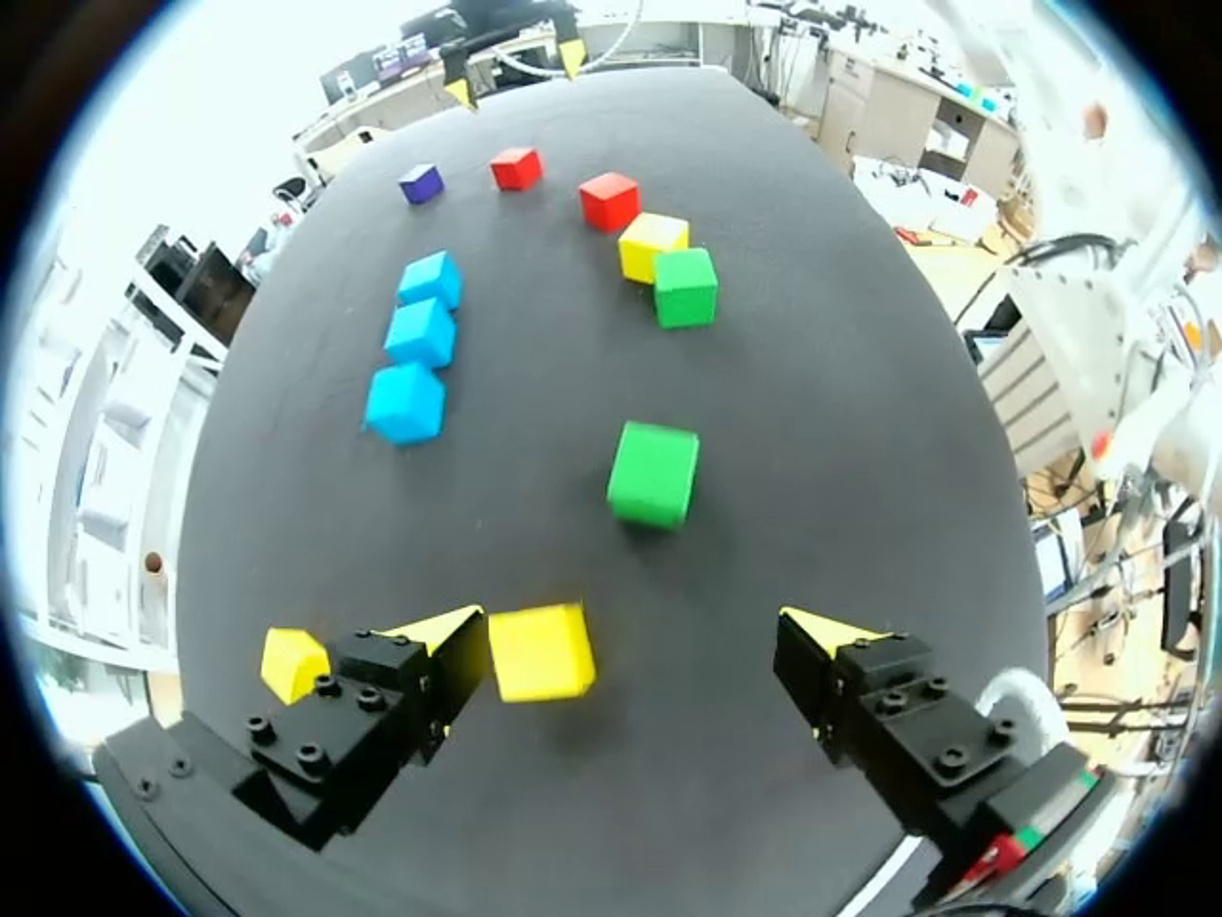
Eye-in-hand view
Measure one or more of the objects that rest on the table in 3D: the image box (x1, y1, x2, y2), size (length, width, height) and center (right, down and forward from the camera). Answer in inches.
1. green cube: [607, 422, 699, 527]; [1.4, 1.2, 1.1]; [0.7, 0.4, 6.3] in
2. blue cube: [365, 363, 445, 445]; [1.3, 1.3, 1.2]; [-4.2, -1.1, 7.6] in
3. green cube: [655, 248, 718, 329]; [1.3, 1.2, 1.2]; [1.5, -3.5, 7.8] in

